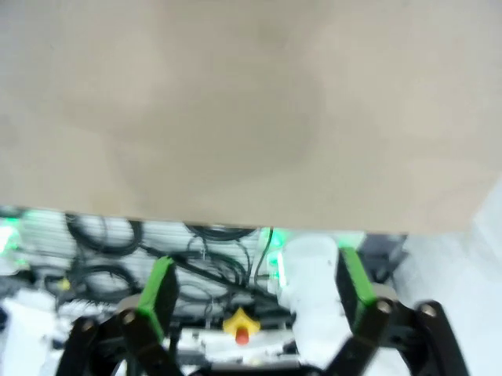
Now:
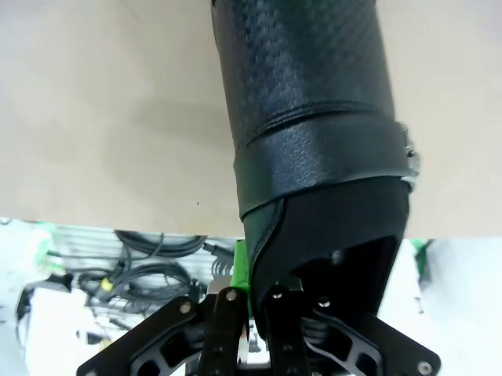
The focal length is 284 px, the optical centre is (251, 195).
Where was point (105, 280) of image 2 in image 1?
[65, 280]
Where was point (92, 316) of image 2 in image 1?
[56, 317]
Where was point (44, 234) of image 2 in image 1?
[12, 231]
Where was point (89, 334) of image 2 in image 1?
[53, 340]
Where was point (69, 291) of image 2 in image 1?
[36, 289]
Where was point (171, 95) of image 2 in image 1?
[74, 105]
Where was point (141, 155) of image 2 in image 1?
[61, 148]
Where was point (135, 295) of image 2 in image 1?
[91, 296]
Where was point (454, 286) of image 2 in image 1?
hidden
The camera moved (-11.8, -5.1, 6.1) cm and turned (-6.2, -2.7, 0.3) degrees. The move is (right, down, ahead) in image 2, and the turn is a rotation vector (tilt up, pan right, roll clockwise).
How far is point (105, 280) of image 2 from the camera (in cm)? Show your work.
In image 1: (65, 280)
Lens distortion: too large to triangulate
Depth by eye ≈ 62.3 cm
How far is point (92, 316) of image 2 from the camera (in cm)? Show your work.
In image 1: (56, 317)
Lens distortion: too large to triangulate
Depth by eye ≈ 74.8 cm
